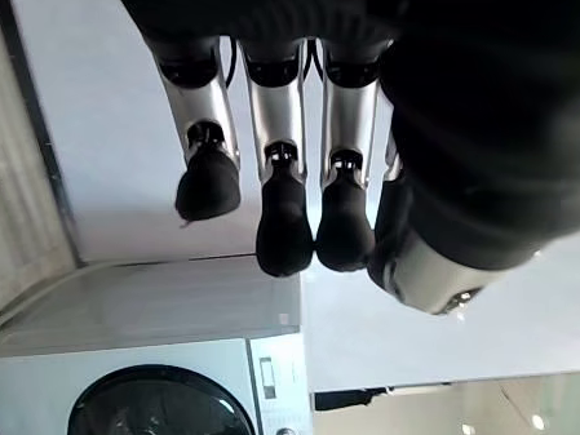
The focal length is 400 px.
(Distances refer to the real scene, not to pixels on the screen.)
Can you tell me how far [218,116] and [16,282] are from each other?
1276mm

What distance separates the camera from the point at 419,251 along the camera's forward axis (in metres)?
0.101

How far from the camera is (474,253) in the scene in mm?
89

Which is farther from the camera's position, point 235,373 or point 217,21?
point 235,373

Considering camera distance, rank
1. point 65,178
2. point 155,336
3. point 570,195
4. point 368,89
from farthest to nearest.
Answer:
point 65,178 → point 155,336 → point 368,89 → point 570,195

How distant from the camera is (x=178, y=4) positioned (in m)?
0.074

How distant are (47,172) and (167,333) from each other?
0.722 m

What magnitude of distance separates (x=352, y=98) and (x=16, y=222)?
4.389 ft

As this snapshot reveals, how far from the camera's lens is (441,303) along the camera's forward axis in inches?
4.79

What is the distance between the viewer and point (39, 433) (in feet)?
3.621

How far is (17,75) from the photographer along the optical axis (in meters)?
1.262

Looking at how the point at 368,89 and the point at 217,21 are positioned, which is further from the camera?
the point at 368,89

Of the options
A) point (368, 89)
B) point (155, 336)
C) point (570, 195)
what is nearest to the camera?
point (570, 195)

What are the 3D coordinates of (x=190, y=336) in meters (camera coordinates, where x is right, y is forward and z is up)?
(-0.243, 1.016, -0.295)

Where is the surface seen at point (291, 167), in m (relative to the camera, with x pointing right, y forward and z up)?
(0.001, 0.151, 0.019)

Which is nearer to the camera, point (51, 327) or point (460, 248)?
point (460, 248)

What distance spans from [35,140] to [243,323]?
2.900 ft

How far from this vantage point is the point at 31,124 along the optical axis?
4.288 feet

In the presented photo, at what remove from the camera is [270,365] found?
102.0 centimetres

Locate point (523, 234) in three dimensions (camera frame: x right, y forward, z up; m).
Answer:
(0.047, 0.078, -0.003)

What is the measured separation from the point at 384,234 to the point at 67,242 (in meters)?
1.519

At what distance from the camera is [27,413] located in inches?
42.81

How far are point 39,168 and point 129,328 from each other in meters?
0.622
